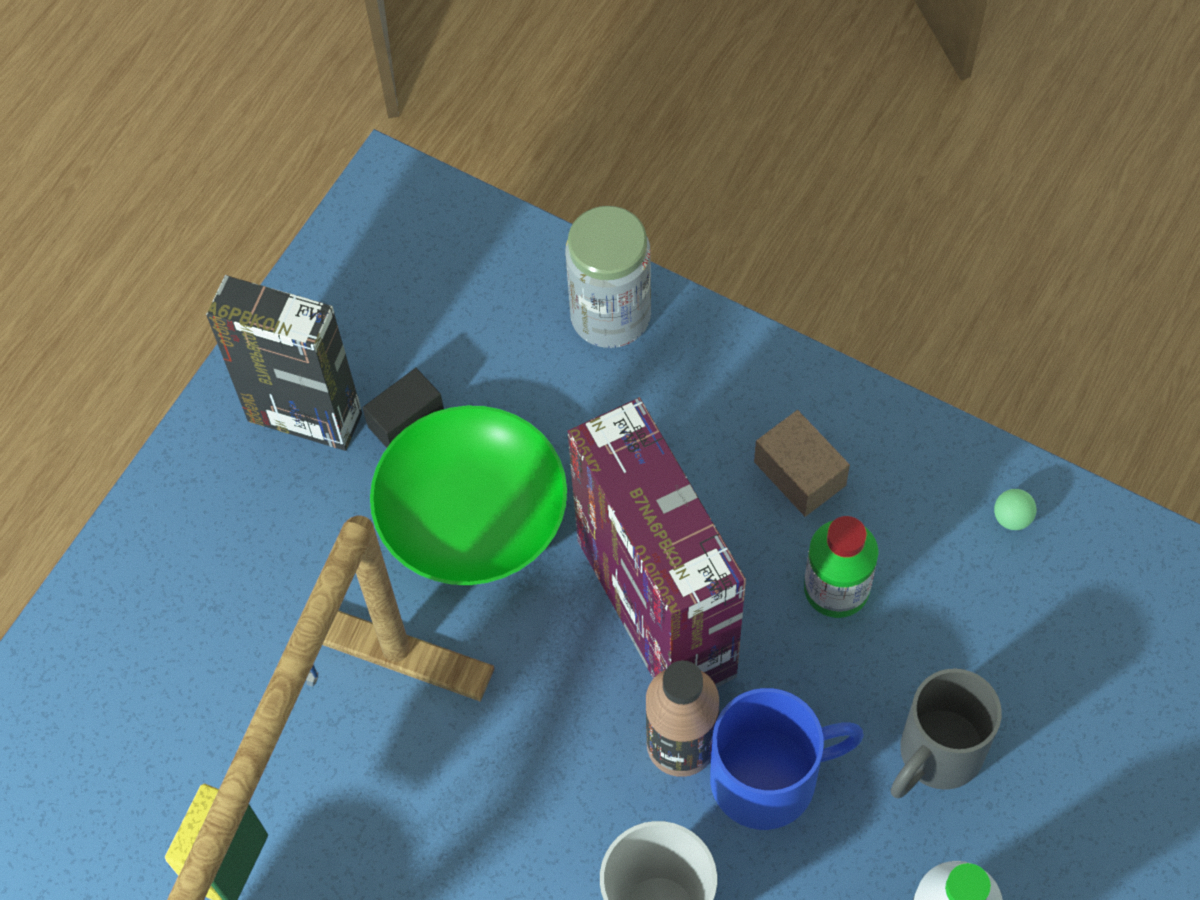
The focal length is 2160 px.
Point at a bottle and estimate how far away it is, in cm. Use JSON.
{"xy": [681, 719], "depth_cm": 162.0}
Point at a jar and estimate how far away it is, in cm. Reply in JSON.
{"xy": [609, 276], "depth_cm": 178.3}
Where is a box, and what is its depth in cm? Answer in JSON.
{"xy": [286, 361], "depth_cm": 173.1}
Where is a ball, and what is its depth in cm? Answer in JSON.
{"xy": [1015, 509], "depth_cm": 178.3}
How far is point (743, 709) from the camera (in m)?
1.678
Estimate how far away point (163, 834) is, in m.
1.716
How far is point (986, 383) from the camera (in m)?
2.544
